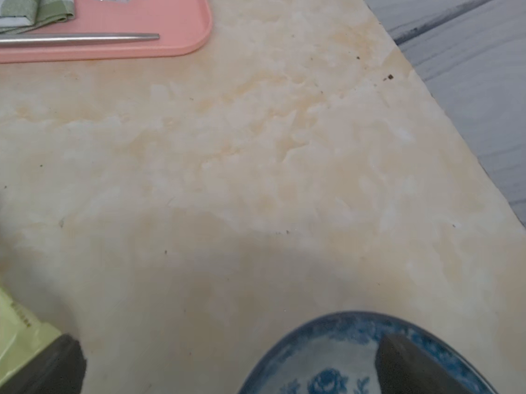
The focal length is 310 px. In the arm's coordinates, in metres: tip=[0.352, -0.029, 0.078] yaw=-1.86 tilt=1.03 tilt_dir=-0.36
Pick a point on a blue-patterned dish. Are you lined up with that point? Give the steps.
Blue-patterned dish: at (324, 387)
Where the gripper would land if it went straight down: (225, 347)
Gap right in the image ≈ 0.043 m
Gap up in the image ≈ -0.014 m
Image right, in the arm's axes = (cos(yaw), sin(yaw)) = (cos(-1.86), sin(-1.86)) = (-0.285, -0.958)
Image up, in the arm's axes = (-sin(yaw), cos(yaw)) = (0.958, -0.285)
Move = gap right · image right + gap up · image up = 0.043 · (-0.285, -0.958) + (-0.014) · (0.958, -0.285) = (-0.026, -0.037) m
Goal = tip + move = (0.352, -0.029) + (-0.026, -0.037) = (0.326, -0.066) m
Length of the move = √((-0.026)² + (-0.037)²) = 0.045 m
Lined up (within 0.02 m)? 0.045 ≥ 0.02, so no
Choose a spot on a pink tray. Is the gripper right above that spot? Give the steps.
Pink tray: at (179, 25)
Where the gripper would land if it went straight down: (225, 347)
Gap right in the image ≈ -0.043 m
Gap up in the image ≈ 0.202 m
Image right, in the arm's axes = (cos(yaw), sin(yaw)) = (cos(-1.86), sin(-1.86)) = (-0.285, -0.958)
Image up, in the arm's axes = (-sin(yaw), cos(yaw)) = (0.958, -0.285)
Move = gap right · image right + gap up · image up = -0.043 · (-0.285, -0.958) + 0.202 · (0.958, -0.285) = (0.206, -0.016) m
Goal = tip + move = (0.352, -0.029) + (0.206, -0.016) = (0.558, -0.045) m
Length of the move = √(0.206² + (-0.016)²) = 0.207 m
Lined up (within 0.02 m)? 0.207 ≥ 0.02, so no
